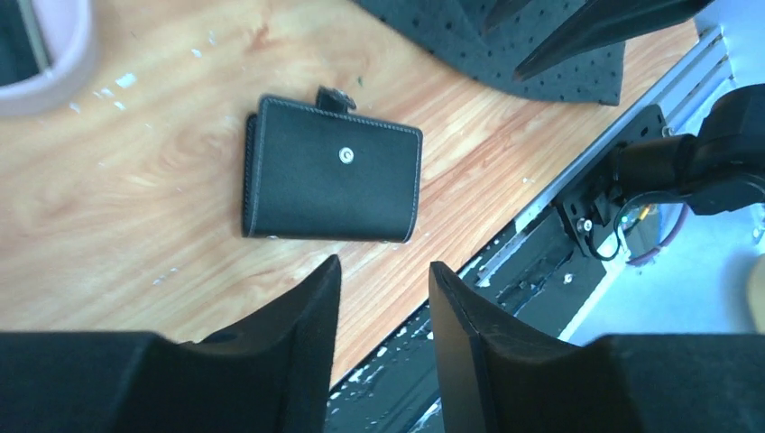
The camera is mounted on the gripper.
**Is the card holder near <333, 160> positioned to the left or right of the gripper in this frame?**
Left

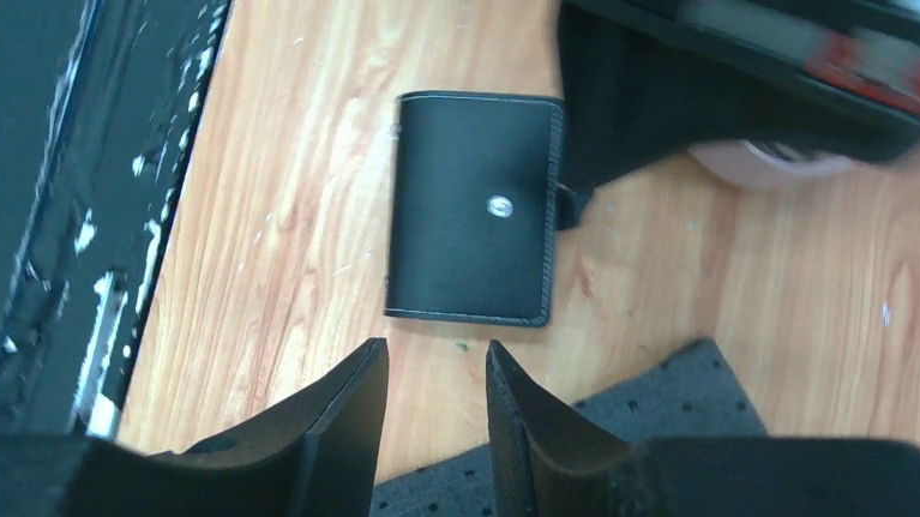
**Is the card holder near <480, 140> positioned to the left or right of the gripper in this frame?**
Right

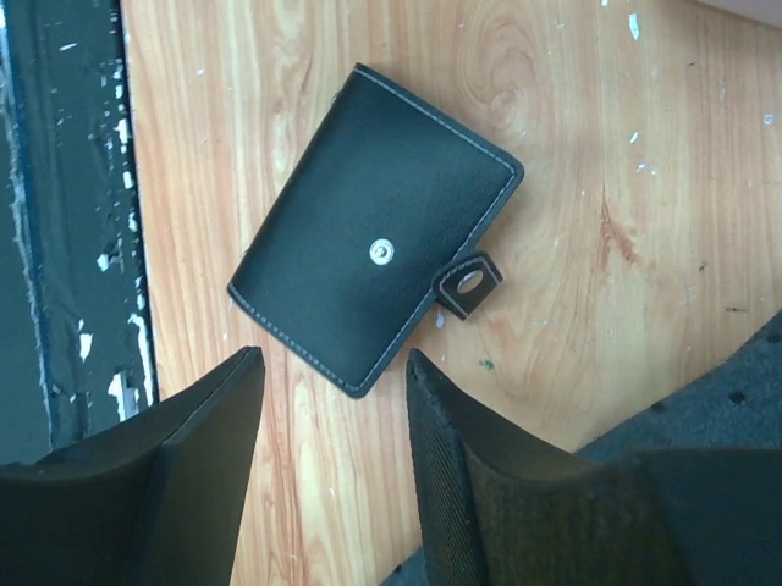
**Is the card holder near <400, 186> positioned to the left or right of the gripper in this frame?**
Right

